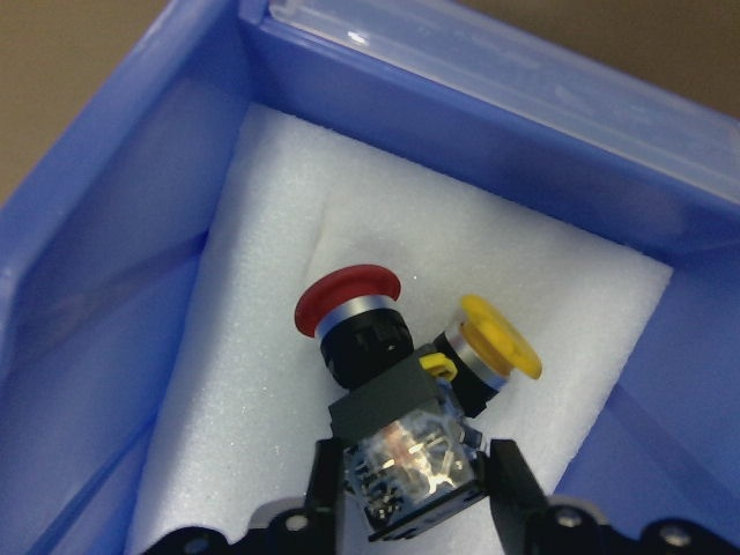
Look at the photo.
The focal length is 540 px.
(1) Estimate, in the real 3D scene, the distance from the point at (x=674, y=429) to the point at (x=364, y=281).
[a] 17.6 centimetres
[b] 41.1 centimetres
[c] 11.5 centimetres
[d] 26.9 centimetres
Solution: c
(2) How far away does the point at (x=90, y=392) sit from the point where this was shot?
[a] 9.0 centimetres
[b] 15.2 centimetres
Solution: b
(3) Now determine: the point at (x=674, y=429) or the point at (x=507, y=446), which is farther from the camera?
[a] the point at (x=674, y=429)
[b] the point at (x=507, y=446)
Solution: a
(4) I want to know how far the point at (x=362, y=414) is from the camera.
[a] 3.5 centimetres
[b] 7.2 centimetres
[c] 14.7 centimetres
Solution: c
